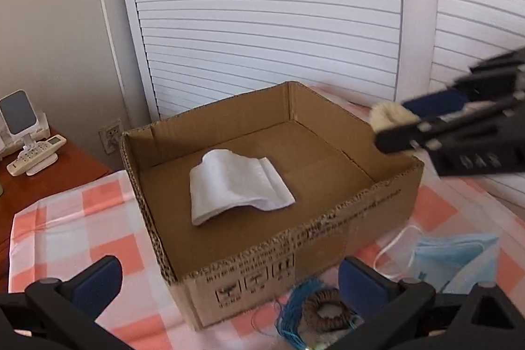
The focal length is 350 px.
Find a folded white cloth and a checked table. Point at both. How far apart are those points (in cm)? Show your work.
Folded white cloth: pixel (234, 185), depth: about 36.4 cm
Checked table: pixel (71, 218), depth: about 41.1 cm
Difference in the image plane: about 21.3 cm
Depth difference = 41.1 - 36.4 = 4.7 cm
Straight-line distance = sqrt(difference in the image plane^2 + depth difference^2) = sqrt(21.3^2 + 4.7^2) = 21.8 cm
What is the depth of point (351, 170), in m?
0.396
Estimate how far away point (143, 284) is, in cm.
32.6
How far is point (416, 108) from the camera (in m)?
0.222
